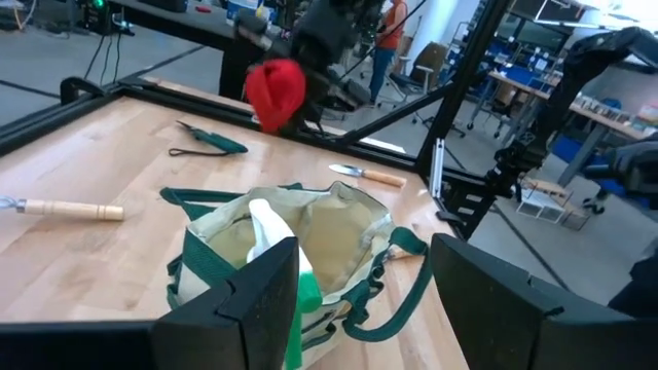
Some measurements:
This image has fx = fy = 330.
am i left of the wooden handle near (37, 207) No.
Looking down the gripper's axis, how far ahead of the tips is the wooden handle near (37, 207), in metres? 0.240 m more.
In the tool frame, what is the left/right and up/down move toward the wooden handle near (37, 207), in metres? Shift 0.339 m to the left and 0.090 m down.
